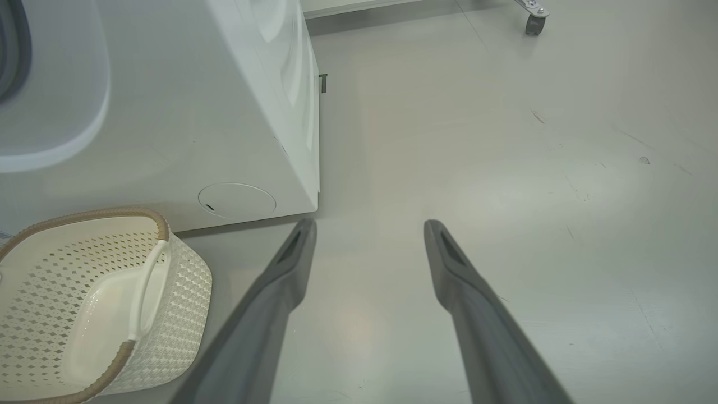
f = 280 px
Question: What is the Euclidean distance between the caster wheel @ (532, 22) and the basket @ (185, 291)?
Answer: Approximately 1012 millimeters.

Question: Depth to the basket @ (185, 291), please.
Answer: Approximately 379 millimeters.

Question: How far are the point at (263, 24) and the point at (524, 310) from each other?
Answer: Approximately 509 millimeters.

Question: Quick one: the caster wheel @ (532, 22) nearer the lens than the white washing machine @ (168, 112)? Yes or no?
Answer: No.

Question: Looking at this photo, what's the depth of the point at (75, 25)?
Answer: Approximately 218 millimeters.

